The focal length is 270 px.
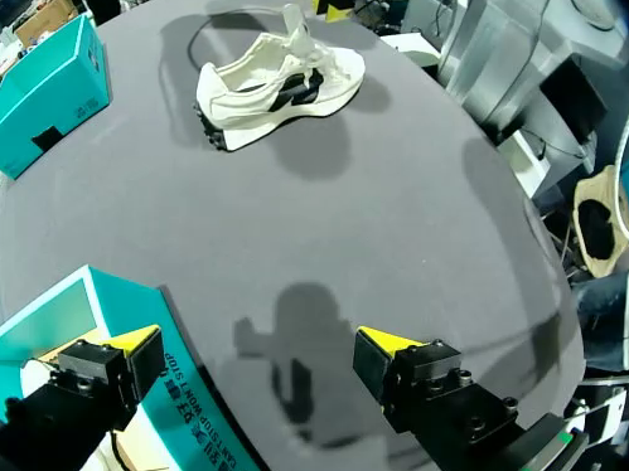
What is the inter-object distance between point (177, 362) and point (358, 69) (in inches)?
18.56

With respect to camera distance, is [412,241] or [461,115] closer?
[412,241]

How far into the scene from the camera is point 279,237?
31.9cm

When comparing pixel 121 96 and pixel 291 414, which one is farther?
pixel 121 96

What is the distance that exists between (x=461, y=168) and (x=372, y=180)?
0.17 m

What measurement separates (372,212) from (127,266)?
1.077 ft

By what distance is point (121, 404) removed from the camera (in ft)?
0.17

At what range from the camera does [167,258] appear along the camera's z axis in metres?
0.29

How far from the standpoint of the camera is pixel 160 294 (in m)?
0.27

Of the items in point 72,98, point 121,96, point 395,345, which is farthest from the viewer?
point 121,96

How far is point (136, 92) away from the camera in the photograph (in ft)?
1.23

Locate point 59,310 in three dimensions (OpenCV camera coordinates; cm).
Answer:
(-23.1, 7.2, 15.4)

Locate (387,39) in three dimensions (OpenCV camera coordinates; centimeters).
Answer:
(33.5, -78.8, 84.6)

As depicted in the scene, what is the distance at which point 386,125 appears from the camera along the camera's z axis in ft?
1.29

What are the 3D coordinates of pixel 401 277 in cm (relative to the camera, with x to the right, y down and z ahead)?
(11.0, 5.2, 32.1)

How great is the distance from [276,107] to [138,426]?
46.4 cm

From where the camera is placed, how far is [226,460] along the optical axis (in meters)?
0.17

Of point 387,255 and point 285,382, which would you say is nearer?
point 285,382

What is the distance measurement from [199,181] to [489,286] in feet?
1.45

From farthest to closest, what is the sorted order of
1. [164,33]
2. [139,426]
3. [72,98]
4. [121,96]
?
[164,33] > [121,96] > [72,98] > [139,426]

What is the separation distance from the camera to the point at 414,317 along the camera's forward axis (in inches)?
12.09

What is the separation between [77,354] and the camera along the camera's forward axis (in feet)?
0.16

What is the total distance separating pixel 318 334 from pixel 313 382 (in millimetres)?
57
